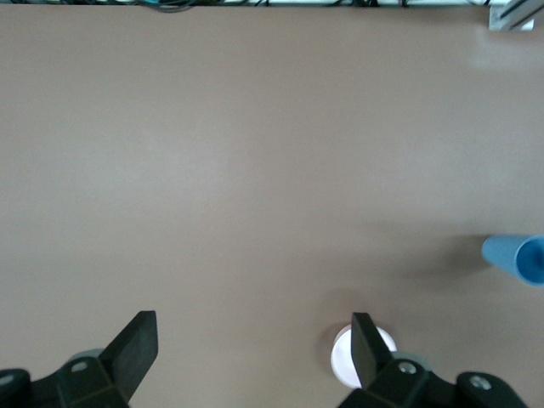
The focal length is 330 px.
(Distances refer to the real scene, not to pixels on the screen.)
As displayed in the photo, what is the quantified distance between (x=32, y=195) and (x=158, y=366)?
1.354 ft

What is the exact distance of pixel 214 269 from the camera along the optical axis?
0.635 metres

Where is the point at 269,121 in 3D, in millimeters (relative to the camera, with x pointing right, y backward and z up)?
(-9, -619, 161)

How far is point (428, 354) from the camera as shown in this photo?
64.1cm

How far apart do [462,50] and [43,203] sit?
0.847m

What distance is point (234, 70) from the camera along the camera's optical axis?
61.5 centimetres

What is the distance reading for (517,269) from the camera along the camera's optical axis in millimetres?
522

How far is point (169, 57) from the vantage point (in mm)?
614

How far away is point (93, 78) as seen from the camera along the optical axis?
61.7cm

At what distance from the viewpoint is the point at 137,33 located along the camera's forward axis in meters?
0.613

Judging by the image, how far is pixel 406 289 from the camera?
2.081 feet

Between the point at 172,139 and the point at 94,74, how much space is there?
0.631 feet

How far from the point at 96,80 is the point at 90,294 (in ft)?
1.351

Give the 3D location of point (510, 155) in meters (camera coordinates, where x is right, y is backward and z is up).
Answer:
(0.447, -0.619, 0.098)

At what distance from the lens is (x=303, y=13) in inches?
23.97

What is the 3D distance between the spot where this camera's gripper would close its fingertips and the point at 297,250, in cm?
47.1

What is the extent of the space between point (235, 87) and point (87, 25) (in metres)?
0.302

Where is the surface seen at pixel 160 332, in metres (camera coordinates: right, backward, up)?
(-0.224, -0.642, -0.245)

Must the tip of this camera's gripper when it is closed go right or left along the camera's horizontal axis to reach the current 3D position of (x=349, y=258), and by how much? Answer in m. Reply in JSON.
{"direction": "right", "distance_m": 0.154}

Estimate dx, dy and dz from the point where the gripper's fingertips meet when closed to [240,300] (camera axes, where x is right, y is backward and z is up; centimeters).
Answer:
(-5.5, -47.4, -11.7)

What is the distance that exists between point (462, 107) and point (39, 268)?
2.852ft

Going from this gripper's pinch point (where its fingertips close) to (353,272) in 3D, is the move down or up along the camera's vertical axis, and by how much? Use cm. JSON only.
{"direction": "down", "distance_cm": 6.2}
